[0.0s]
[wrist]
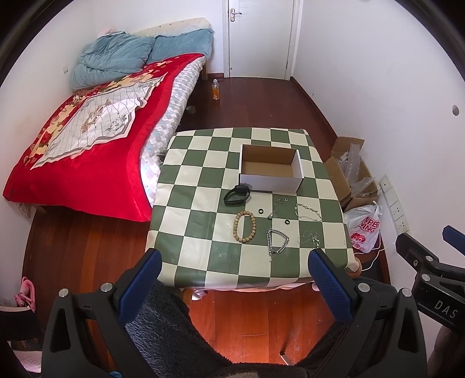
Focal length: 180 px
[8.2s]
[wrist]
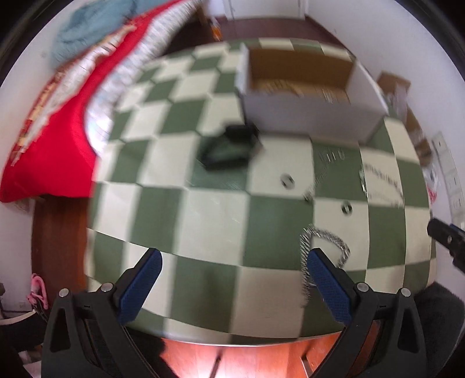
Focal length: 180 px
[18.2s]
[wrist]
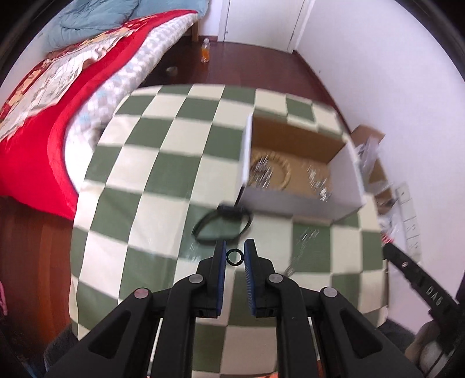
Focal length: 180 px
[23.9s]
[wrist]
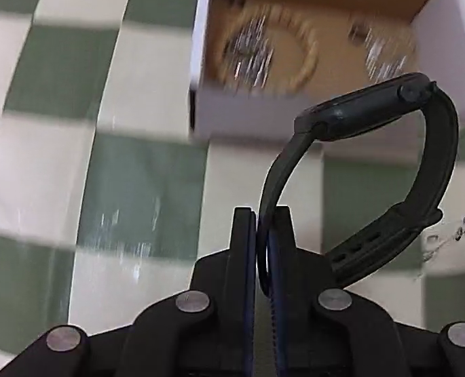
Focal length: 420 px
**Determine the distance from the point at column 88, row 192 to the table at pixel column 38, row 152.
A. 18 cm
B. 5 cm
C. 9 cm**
B. 5 cm

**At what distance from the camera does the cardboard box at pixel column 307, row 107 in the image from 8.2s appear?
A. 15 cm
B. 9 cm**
A. 15 cm

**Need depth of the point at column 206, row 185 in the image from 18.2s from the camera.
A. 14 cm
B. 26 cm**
B. 26 cm

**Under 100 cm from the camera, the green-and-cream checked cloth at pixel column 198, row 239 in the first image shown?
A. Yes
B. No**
A. Yes

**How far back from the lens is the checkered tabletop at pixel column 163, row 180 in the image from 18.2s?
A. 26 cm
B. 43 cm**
A. 26 cm

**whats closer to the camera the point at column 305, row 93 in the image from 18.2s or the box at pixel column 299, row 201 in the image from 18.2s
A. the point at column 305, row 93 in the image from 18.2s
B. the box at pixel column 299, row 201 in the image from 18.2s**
B. the box at pixel column 299, row 201 in the image from 18.2s

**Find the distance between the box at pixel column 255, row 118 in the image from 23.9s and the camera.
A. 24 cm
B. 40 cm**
A. 24 cm

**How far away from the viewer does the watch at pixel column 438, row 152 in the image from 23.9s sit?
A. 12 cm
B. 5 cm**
A. 12 cm

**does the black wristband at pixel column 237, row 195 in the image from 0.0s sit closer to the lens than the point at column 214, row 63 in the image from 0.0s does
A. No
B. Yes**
B. Yes

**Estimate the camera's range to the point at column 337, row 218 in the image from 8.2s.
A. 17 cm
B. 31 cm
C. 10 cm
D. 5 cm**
A. 17 cm

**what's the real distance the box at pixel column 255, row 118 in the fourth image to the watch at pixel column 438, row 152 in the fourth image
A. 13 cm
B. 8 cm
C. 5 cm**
A. 13 cm

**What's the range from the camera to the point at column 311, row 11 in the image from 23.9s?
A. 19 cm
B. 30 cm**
B. 30 cm

